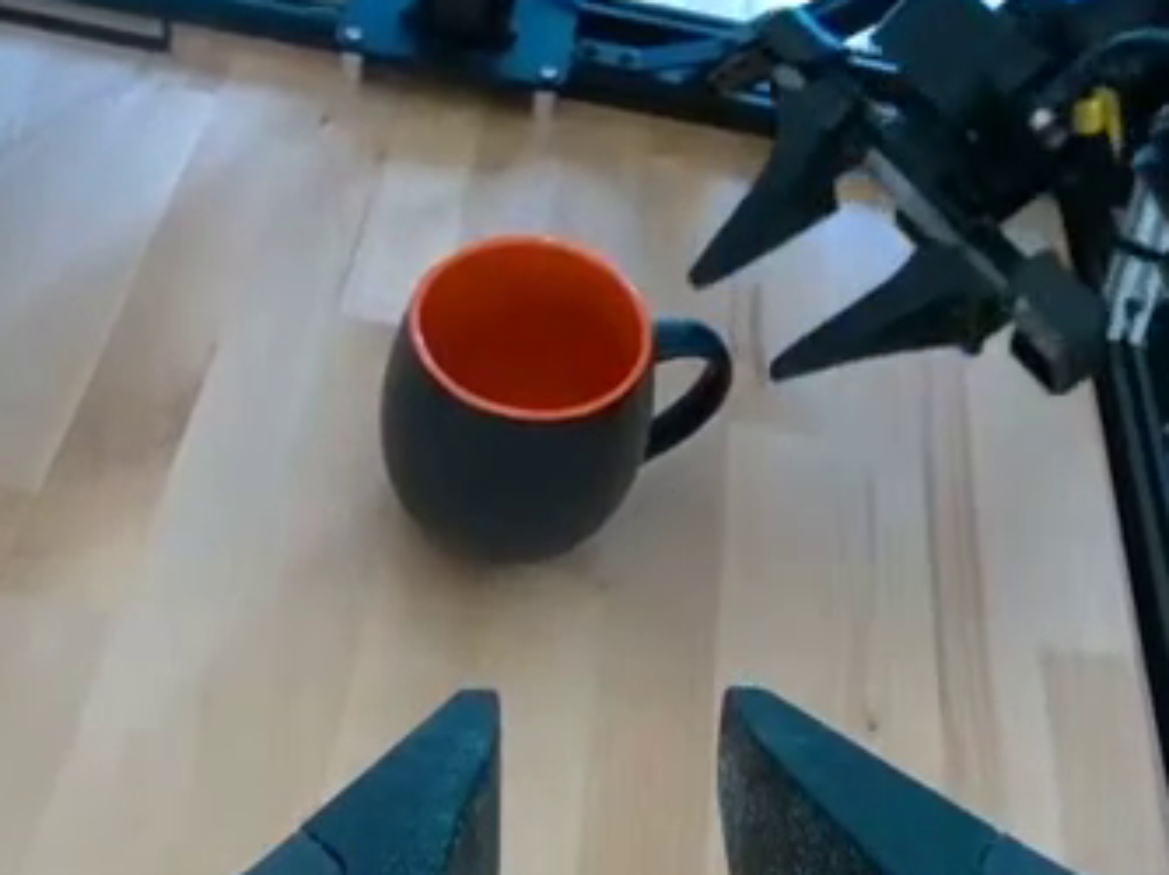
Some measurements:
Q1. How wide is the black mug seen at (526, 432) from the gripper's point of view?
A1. 11.2 centimeters.

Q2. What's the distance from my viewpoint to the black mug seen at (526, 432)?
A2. 37.1 centimeters.

